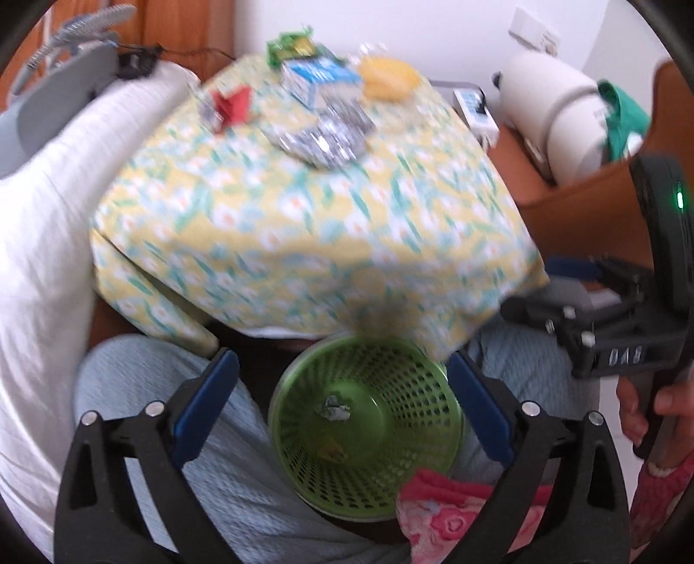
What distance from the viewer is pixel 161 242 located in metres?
0.17

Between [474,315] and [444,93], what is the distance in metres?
0.60

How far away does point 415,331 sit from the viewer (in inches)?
12.83

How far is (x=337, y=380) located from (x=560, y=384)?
444 mm

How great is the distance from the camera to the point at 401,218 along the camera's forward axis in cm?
18.4

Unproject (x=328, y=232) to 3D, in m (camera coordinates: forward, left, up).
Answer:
(0.178, 0.009, 0.034)

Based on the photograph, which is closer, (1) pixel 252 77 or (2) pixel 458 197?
(2) pixel 458 197

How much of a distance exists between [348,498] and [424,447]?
16.2 cm

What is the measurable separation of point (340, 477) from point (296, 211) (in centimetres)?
43.3

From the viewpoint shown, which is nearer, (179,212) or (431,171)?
(179,212)

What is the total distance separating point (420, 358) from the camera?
37.0cm

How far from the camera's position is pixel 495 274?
0.691 ft

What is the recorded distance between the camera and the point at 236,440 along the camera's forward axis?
170 millimetres

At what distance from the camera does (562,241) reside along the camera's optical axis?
0.902ft

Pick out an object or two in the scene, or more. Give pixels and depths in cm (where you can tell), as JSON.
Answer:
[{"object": "yellow foam net", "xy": [387, 77]}, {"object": "red wrapper", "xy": [232, 104], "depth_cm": 20.0}, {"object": "green mesh waste basket", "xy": [368, 477]}, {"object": "yellow floral cloth", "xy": [303, 208], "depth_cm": 17.5}, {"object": "green wrapper", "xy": [288, 43]}]

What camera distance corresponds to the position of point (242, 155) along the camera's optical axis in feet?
0.64

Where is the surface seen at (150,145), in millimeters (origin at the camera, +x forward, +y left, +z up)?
(192, 194, 139)

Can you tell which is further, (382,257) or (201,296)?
(201,296)
